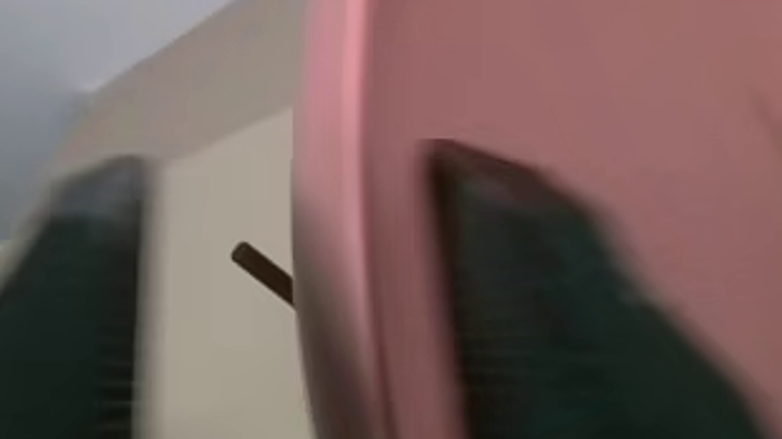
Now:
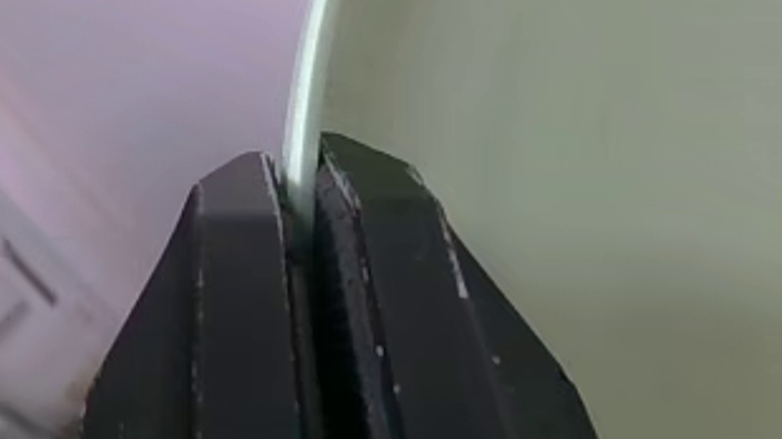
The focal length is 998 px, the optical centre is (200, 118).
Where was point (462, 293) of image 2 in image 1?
on the gripper
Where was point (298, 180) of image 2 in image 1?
on the gripper
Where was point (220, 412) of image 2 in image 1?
on the gripper
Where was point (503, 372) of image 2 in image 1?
on the gripper
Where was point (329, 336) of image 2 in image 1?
on the gripper
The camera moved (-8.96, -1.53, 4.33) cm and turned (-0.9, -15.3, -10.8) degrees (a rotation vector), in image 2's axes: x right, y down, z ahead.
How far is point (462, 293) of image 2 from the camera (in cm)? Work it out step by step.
In image 1: it moves with the camera, so can't triangulate
Estimated depth ~ 7.0 cm
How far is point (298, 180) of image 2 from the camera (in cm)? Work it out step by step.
In image 1: it moves with the camera, so can't triangulate
Estimated depth ~ 8.6 cm
